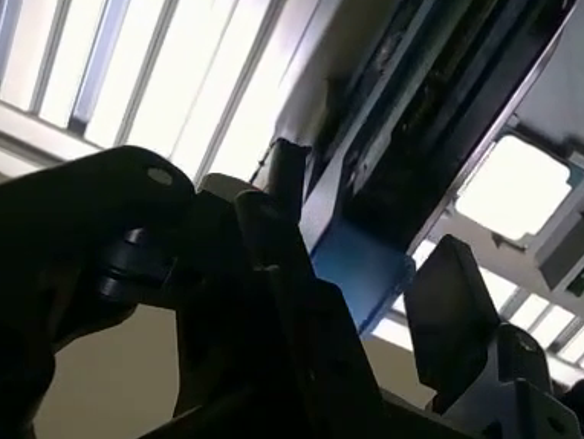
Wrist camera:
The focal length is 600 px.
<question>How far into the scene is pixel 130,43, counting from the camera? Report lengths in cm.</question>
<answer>27.2 centimetres</answer>
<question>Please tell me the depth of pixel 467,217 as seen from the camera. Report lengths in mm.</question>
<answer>280 millimetres</answer>
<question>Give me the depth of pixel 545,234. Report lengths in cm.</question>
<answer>28.5 centimetres</answer>
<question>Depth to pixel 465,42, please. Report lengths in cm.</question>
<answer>11.3 centimetres</answer>
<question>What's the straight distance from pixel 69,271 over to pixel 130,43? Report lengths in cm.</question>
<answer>20.9 centimetres</answer>
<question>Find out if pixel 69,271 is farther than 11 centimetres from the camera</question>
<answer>no</answer>
